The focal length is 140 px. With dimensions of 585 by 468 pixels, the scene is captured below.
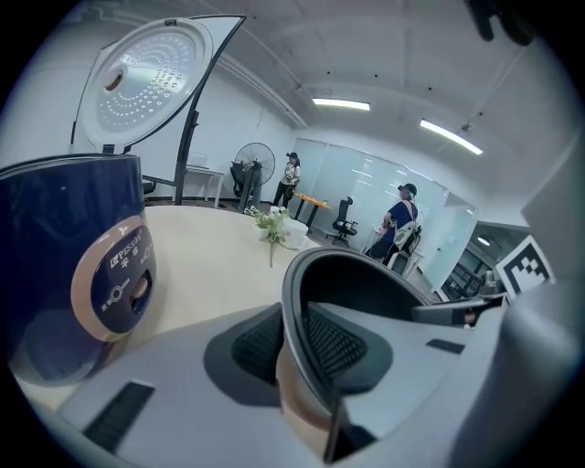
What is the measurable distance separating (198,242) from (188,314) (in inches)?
8.95

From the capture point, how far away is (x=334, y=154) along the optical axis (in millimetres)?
3232

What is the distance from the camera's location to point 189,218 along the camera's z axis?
444mm

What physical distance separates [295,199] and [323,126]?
2273 mm

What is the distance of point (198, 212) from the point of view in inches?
20.39

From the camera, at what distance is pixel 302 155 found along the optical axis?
3677mm

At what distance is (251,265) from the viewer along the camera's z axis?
1.123 feet

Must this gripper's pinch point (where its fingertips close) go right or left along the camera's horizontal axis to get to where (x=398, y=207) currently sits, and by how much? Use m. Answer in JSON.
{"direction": "right", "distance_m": 1.359}

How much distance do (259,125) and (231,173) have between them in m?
1.38

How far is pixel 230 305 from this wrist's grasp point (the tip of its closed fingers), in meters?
0.17

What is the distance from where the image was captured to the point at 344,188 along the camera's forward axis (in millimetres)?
3253

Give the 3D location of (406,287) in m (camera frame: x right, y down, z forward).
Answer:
(0.163, 0.073, 0.157)

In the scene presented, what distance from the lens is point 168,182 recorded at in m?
0.46

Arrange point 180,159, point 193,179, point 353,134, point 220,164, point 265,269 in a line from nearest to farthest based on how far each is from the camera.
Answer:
point 265,269, point 180,159, point 193,179, point 220,164, point 353,134

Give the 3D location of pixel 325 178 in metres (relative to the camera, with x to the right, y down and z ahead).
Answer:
(0.898, -1.532, 3.444)

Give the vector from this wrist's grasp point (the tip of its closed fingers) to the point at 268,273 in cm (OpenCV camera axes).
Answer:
(-6.8, 4.2, 22.7)

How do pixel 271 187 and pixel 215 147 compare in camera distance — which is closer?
pixel 215 147

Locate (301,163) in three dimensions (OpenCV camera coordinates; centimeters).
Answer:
(26.5, -213.3, 372.5)

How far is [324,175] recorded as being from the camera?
344.5cm

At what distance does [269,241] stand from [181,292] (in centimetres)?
33.1

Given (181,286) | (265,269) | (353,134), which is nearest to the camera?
(181,286)

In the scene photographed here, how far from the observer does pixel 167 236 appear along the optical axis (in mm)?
309

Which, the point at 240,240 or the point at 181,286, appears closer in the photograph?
the point at 181,286

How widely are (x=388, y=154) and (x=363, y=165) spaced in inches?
27.29

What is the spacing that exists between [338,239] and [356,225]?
1.925ft

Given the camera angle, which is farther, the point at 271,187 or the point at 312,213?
the point at 271,187

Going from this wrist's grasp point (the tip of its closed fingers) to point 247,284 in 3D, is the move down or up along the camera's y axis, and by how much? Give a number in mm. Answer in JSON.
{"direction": "down", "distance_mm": 51}
